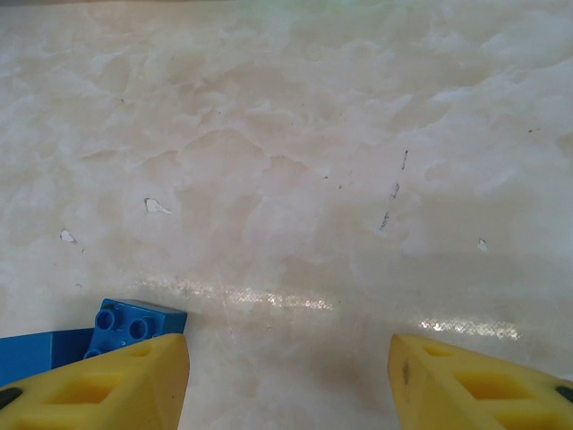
distance from camera to the surface at (315, 365)?
A) 0.069 m B) 0.146 m
B)
Distance of the surface at (498, 193) relative to the surface at (50, 305)?
A) 0.148 m B) 0.219 m
B)
What distance separates the surface at (175, 270) from the surface at (315, 365)?
A) 0.039 m B) 0.078 m
B)
What is the depth value of the surface at (498, 193)?
A) 0.147 m B) 0.084 m
A)
distance camera the surface at (416, 230)
A) 0.273 m B) 0.150 m
B)
